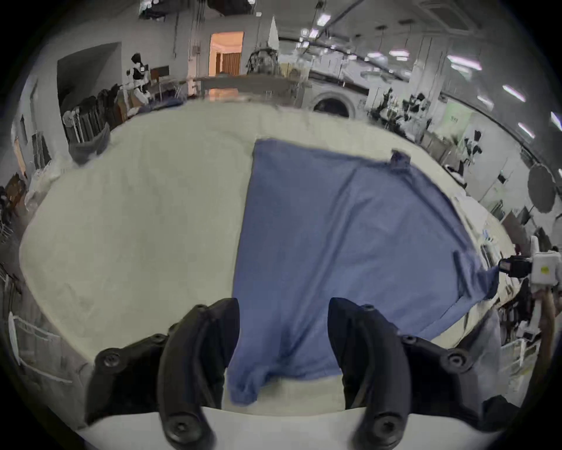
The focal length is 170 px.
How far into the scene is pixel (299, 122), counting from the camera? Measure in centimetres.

56.7 cm

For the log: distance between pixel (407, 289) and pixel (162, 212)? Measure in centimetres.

39.9 cm

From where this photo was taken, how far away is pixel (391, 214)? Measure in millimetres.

300 mm

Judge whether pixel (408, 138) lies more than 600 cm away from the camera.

no

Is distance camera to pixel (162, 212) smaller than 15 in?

yes

